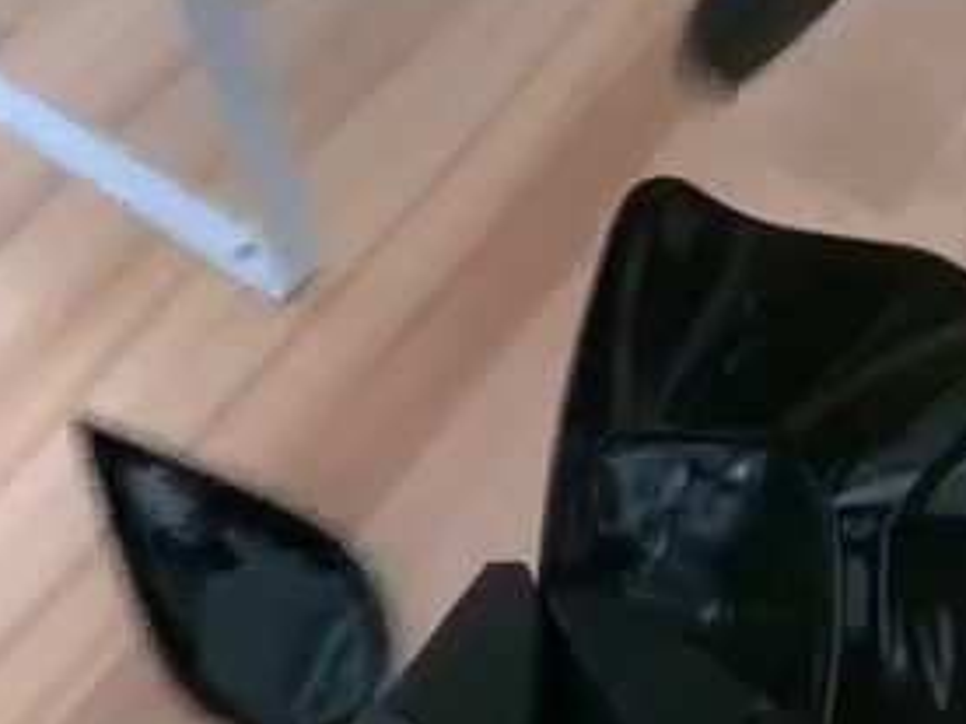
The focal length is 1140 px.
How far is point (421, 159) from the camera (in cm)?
33.4
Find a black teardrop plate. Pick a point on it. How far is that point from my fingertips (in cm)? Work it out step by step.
Where the fingertips would meet: at (545, 626), depth ≈ 11.0 cm
Black teardrop plate: at (257, 592), depth ≈ 25.0 cm
Forward = object depth − fingertip depth = 25.0 − 11.0 = 14.0 cm
Right of the fingertips ≈ -5.0 cm
Down from the fingertips ≈ 1.7 cm
Distance = √(forward² + right² + down²) = √(14.0² + (-5.0)² + 1.7²) = 15.0 cm
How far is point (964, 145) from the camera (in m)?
0.32
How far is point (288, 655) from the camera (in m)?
0.25
